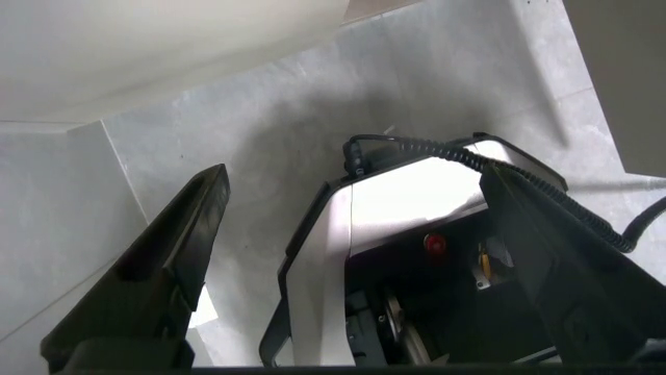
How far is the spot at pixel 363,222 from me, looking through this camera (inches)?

I'd estimate 18.3 in.

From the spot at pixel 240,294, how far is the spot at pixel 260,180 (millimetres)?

Around 251 mm, point to point.

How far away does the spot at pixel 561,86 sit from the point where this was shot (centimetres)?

The camera is 70.3 cm from the spot at pixel 561,86.

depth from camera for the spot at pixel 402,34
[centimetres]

Roughly 62.7 cm from the viewpoint.

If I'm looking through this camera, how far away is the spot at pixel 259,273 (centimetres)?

Close to 72.0 cm.

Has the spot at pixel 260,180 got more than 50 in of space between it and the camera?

no

